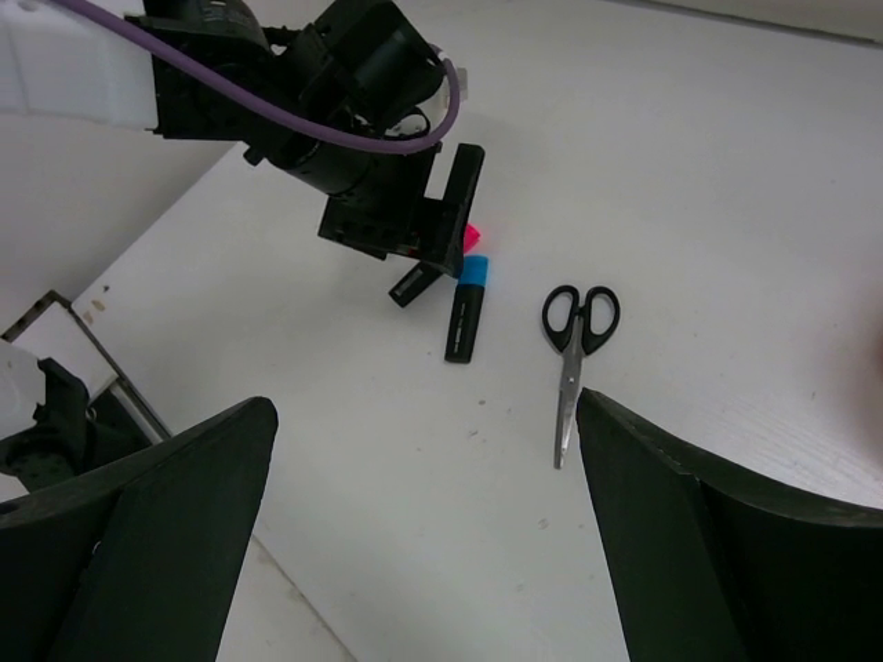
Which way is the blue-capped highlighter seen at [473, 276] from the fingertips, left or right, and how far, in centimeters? Approximately 3.4 cm right.
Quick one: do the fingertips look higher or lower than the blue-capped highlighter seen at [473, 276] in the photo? In the photo, the fingertips appear lower than the blue-capped highlighter seen at [473, 276].
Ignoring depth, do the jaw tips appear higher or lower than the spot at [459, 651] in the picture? In the picture, the jaw tips appear higher than the spot at [459, 651].
